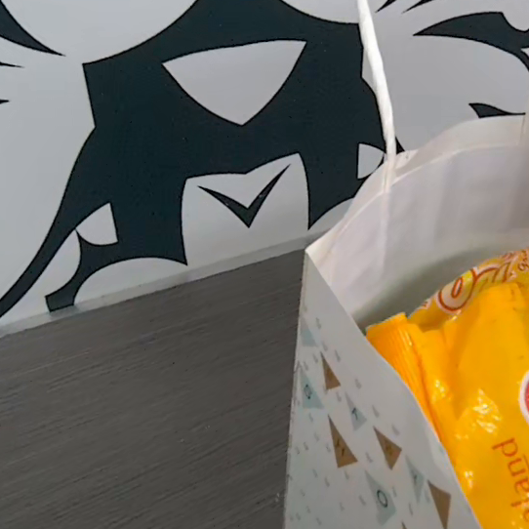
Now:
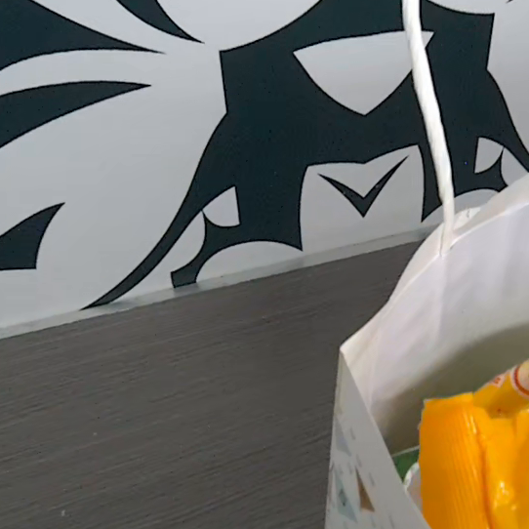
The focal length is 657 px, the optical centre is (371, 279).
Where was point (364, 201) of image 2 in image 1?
[248, 211]
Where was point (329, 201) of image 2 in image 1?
[211, 213]
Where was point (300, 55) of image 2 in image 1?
[170, 66]
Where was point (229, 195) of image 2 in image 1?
[105, 212]
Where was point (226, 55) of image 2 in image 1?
[90, 67]
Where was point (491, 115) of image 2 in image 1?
[368, 122]
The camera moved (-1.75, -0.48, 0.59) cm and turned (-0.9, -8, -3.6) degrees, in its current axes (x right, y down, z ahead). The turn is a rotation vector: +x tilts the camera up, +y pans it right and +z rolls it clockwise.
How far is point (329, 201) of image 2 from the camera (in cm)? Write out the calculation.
Same point in image 1: (211, 213)
Lens distortion: small
With the camera's turn undone = (211, 213) rotated by (0.9, 8, 3.6) degrees = (310, 197)
Shift in x = 310 - 329 = -19 px
Pixels from centre = 310 - 371 = -61 px
Depth = (focal length * move right - pixels from centre * move ahead) / shift = (657 * (-1.75) - (-61) * 0.59) / (-19) = (-1149.75 - (-35.99)) / (-19) = -1113.76 / (-19) = 58.6 cm
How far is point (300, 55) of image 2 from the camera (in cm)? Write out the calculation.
Same point in image 1: (170, 66)
Lens distortion: small, but non-square pixels can throw off triangulation
Depth by eye: about 50.6 cm
